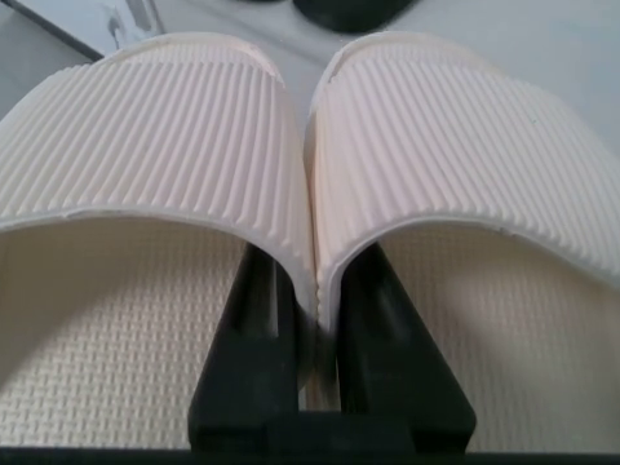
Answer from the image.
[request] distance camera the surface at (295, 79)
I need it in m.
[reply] 0.32 meters
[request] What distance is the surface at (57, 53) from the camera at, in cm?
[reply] 145 centimeters
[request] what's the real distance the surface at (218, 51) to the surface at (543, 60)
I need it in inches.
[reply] 8 inches
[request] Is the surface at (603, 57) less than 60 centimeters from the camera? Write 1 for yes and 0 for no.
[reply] 1
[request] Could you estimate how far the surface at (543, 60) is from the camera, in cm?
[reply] 27 centimeters
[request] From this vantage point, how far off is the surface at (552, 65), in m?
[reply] 0.26 meters
